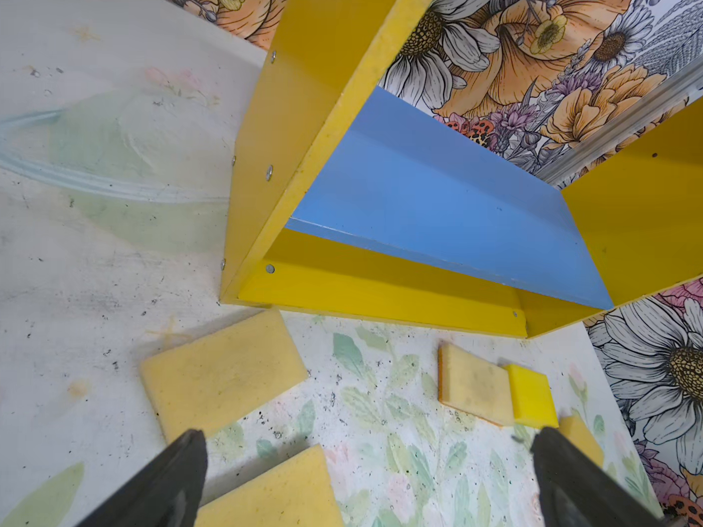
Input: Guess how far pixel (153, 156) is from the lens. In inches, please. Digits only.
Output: 13.9
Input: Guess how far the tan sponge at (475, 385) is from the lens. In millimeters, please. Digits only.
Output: 423
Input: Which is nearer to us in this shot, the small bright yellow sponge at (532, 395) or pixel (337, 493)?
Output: pixel (337, 493)
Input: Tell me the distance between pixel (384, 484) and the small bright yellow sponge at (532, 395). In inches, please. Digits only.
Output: 10.6
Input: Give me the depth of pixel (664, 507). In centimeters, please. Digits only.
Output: 62.1
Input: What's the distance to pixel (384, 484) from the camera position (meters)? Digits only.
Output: 0.327
